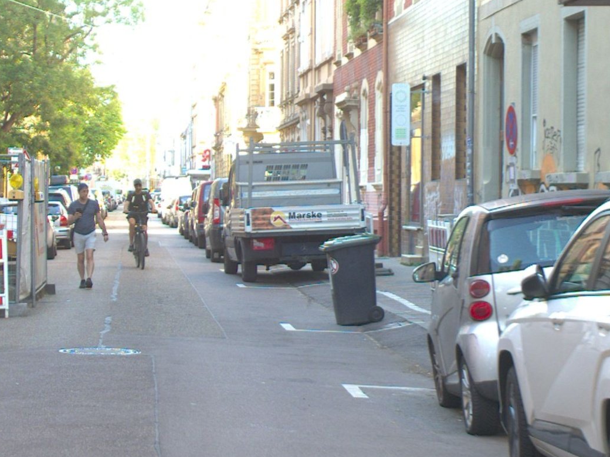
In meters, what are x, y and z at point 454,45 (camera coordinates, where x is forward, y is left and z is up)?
(38.56, -2.86, 3.49)

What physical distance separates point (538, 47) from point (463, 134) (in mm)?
7146

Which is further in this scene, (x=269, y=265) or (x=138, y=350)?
(x=269, y=265)

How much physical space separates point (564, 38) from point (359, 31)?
29346 millimetres

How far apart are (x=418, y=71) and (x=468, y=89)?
7101 mm

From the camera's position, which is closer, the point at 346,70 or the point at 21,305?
the point at 21,305

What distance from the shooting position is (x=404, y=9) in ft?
149

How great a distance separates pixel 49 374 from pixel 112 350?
2432 mm

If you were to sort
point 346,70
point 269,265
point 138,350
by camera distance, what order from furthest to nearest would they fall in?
point 346,70 → point 269,265 → point 138,350

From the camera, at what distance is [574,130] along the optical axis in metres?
27.2

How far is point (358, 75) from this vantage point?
56.9 metres

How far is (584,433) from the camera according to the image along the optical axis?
9.49 meters

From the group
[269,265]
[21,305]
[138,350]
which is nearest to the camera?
[138,350]

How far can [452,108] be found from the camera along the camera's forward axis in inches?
1524

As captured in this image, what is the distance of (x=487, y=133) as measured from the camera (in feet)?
110

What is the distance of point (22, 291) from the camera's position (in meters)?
24.4

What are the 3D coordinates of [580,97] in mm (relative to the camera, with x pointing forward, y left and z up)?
(27082, -3700, 1746)

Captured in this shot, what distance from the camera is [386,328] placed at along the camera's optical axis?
916 inches

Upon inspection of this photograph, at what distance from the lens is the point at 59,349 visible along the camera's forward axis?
18.7m

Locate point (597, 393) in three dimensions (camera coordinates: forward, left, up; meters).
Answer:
(8.89, -1.29, -0.72)

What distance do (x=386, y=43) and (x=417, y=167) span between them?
18.3 feet

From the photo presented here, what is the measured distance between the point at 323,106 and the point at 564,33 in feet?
123
